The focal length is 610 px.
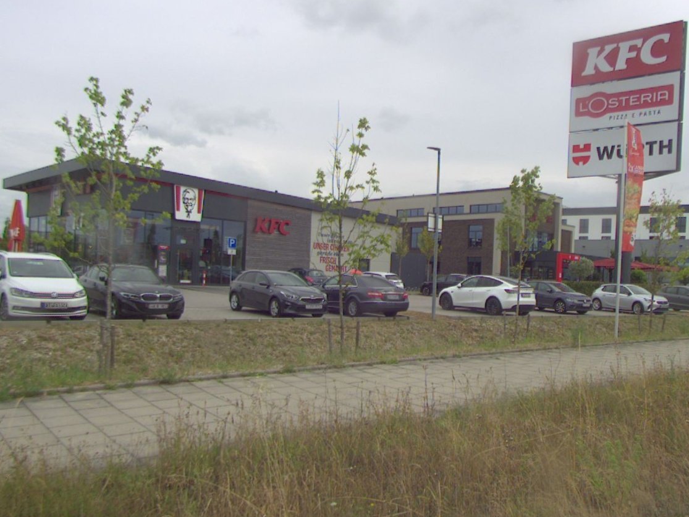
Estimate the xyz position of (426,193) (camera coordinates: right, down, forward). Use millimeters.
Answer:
(8883, -6607, 65761)

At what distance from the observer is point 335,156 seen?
13.7 metres

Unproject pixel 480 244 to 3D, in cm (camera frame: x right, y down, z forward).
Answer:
(1269, -122, 5663)

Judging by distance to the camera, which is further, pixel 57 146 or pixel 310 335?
pixel 310 335

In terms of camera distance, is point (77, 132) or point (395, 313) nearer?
point (77, 132)

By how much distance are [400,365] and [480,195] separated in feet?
177

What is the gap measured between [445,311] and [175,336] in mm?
12332

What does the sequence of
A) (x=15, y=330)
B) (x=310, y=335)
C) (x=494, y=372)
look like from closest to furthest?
(x=494, y=372)
(x=15, y=330)
(x=310, y=335)

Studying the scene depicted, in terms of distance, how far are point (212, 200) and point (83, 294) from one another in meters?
23.3

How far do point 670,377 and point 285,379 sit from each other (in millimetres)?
5399

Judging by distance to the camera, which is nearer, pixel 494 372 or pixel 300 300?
pixel 494 372

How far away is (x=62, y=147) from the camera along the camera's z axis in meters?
10.8

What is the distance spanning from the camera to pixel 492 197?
5980 cm

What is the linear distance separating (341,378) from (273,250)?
111 feet

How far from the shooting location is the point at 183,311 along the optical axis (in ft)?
63.6

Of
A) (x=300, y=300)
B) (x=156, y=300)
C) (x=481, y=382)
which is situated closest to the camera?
(x=481, y=382)

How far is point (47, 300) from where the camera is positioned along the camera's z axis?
1466 cm

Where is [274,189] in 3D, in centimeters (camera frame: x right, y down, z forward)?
(-461, -436, 4114)

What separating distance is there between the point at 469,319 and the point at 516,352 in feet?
37.5

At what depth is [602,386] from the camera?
23.9 feet

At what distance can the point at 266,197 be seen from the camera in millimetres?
40728

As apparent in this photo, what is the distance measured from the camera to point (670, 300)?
95.8 ft

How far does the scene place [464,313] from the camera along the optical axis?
23679mm
